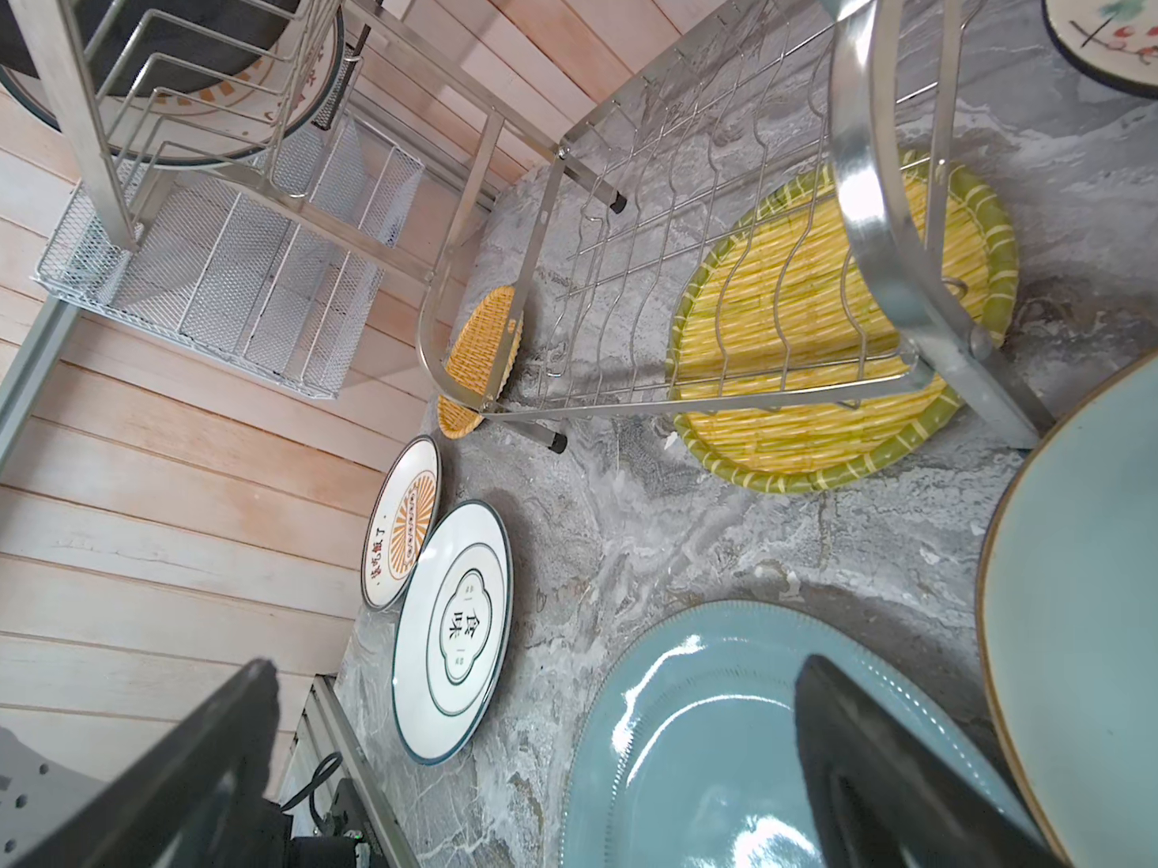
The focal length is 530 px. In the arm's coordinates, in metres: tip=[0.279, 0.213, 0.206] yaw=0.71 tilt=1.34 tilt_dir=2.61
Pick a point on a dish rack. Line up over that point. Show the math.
Dish rack: at (869, 189)
Spot straight below the gripper: (975, 771)
Error right in the image ≈ 0.078 m (as if seen from straight overhead; perspective puts the point's pixel left of the landing spot)
Error up in the image ≈ 0.107 m
Image right, in the arm's axes = (cos(yaw), sin(yaw)) = (cos(0.71), sin(0.71)) = (0.758, 0.652)
Image up, in the arm's axes = (-sin(yaw), cos(yaw)) = (-0.652, 0.758)
Move = error right · image right + error up · image up = 0.078 · (0.758, 0.652) + 0.107 · (-0.652, 0.758) = (-0.011, 0.132) m
Goal = tip + move = (0.279, 0.213) + (-0.011, 0.132) = (0.268, 0.345) m
Length of the move = √((-0.011)² + 0.132²) = 0.132 m
Lined up before moving (within 0.02 m)? 0.132 ≥ 0.02, so no
